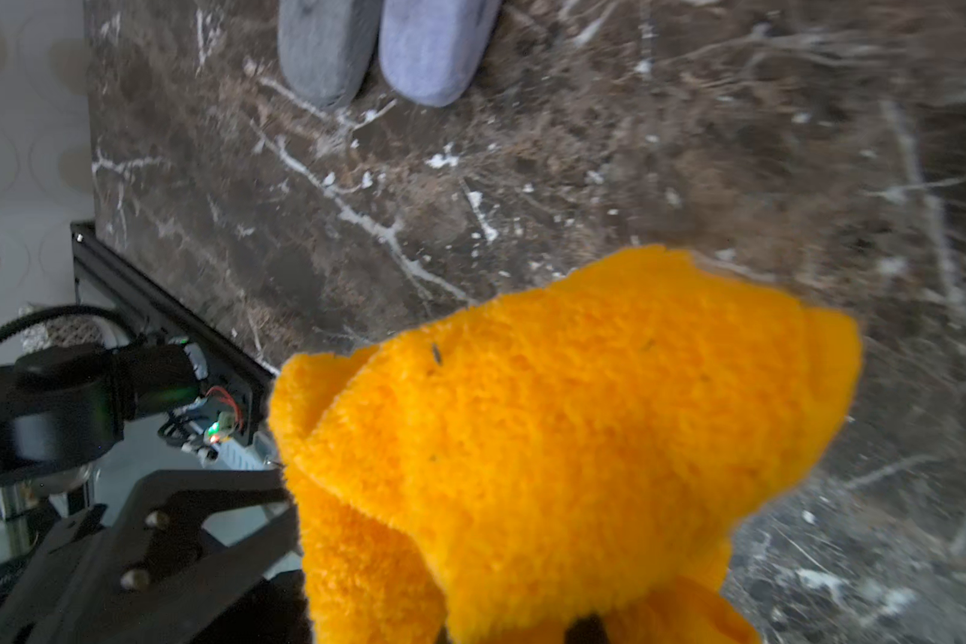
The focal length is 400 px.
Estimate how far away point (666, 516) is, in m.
0.068
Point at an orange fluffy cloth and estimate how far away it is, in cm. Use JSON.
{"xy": [532, 460], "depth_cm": 6.4}
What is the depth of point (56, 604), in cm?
11.6
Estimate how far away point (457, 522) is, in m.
0.064
